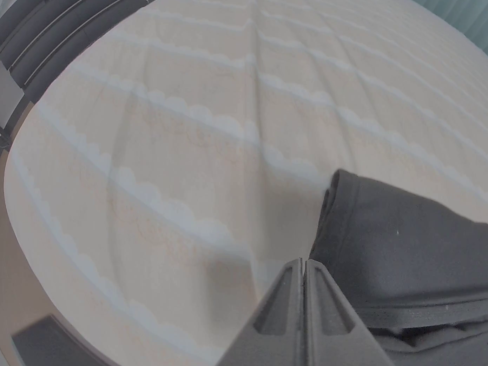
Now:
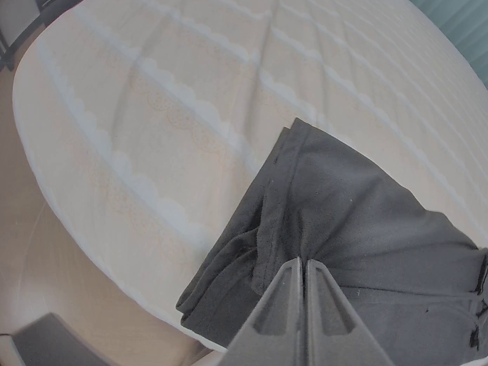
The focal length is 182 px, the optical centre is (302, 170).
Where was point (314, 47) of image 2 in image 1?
[319, 85]
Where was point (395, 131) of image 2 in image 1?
[435, 165]
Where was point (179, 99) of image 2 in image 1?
[175, 223]
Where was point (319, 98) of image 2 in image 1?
[346, 162]
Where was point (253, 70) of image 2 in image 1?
[254, 150]
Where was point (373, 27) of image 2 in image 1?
[371, 32]
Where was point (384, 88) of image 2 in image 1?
[411, 112]
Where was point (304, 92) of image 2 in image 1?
[326, 161]
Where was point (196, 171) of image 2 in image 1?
[228, 312]
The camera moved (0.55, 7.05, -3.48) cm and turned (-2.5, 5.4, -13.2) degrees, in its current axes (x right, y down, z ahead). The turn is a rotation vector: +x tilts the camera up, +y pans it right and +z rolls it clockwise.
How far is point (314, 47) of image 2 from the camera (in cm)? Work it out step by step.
In image 1: (319, 85)
Lens distortion: too large to triangulate
Estimated depth: about 21.1 cm
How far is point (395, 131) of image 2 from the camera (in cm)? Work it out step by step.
In image 1: (435, 165)
Lens distortion: too large to triangulate
Estimated depth: about 22.0 cm
